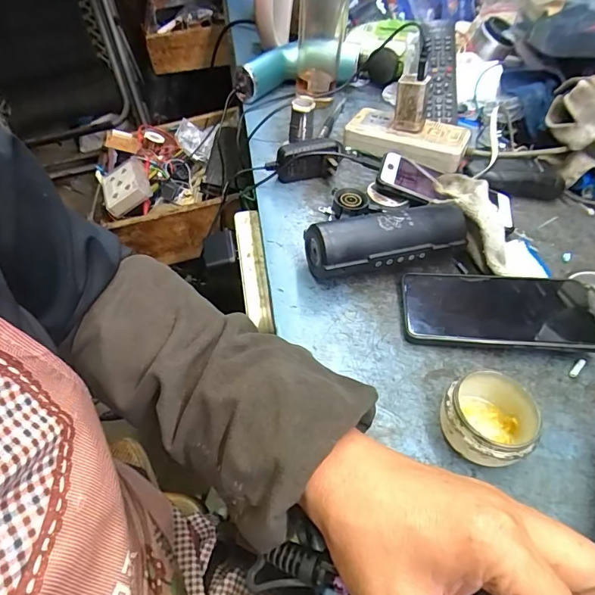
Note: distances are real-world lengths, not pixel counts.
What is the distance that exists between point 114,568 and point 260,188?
1.291ft

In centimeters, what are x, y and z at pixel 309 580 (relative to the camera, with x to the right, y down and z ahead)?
(0.7, 15.7, 24.1)

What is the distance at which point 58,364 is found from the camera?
22.2 cm

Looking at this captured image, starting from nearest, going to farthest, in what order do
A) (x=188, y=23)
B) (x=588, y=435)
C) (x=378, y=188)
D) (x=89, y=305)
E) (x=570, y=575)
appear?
(x=570, y=575), (x=89, y=305), (x=588, y=435), (x=378, y=188), (x=188, y=23)

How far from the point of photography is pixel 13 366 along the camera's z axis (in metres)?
0.187

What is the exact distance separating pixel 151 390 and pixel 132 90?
5.794 feet

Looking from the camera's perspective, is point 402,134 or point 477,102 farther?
point 477,102

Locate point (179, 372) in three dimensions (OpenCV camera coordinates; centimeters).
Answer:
(-7.2, 4.6, 26.3)

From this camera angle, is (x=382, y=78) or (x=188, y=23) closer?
(x=382, y=78)

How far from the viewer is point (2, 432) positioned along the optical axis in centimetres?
17.0

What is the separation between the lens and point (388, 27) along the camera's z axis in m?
0.706

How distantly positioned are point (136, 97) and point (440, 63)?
4.790ft

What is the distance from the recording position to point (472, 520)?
0.192m

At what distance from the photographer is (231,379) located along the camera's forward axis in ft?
0.826

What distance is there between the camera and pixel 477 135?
57.3cm

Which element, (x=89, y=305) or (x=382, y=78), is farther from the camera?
(x=382, y=78)

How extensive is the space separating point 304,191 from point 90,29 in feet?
5.094

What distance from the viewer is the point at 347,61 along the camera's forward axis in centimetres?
66.0

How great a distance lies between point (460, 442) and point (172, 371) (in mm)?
194

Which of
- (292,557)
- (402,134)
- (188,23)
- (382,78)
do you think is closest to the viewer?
(292,557)

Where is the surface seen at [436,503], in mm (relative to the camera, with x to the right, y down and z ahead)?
(65, 96, 203)

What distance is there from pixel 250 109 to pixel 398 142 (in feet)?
0.802

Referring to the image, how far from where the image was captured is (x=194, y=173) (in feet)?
2.545
